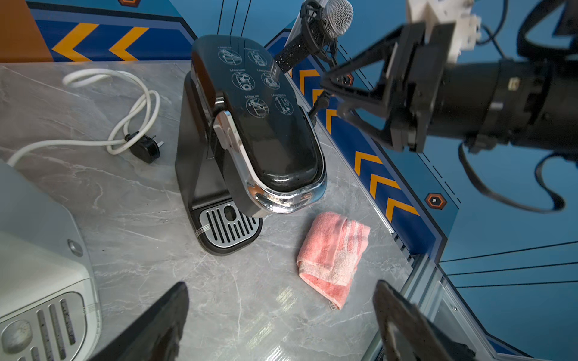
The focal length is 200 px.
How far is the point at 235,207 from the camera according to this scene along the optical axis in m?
0.37

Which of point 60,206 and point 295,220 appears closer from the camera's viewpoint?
point 60,206

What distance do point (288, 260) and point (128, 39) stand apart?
53.4cm

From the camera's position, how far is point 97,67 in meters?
0.39

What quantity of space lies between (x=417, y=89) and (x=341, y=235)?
0.991ft

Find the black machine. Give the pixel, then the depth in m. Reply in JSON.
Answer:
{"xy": [268, 125], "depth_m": 0.188}

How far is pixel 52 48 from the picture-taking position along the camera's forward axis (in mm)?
362

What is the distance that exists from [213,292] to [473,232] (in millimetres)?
599

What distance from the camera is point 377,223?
55.0 centimetres

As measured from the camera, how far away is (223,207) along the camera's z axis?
13.99 inches

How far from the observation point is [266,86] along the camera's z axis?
20.8cm

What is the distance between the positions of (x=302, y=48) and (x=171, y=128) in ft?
0.96

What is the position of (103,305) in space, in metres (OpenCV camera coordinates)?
(-0.228, 0.153, 0.258)

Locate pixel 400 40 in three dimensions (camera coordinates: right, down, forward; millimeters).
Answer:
(95, -103, 162)

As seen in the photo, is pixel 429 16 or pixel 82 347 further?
pixel 82 347

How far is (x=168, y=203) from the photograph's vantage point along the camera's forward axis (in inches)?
13.45

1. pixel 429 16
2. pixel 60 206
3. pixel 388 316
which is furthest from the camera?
pixel 60 206

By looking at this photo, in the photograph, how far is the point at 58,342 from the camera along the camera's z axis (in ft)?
0.71
